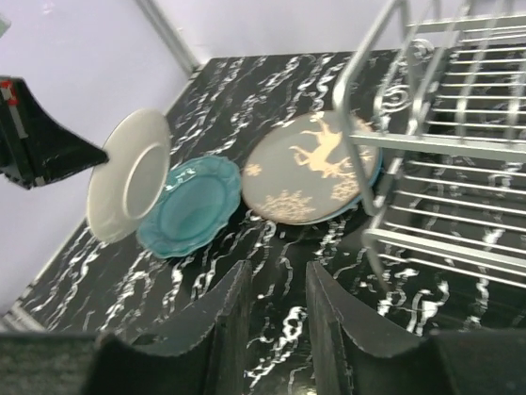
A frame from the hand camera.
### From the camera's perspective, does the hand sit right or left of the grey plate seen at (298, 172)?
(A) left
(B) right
A

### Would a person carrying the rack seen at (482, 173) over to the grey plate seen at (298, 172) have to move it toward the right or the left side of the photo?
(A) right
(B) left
B

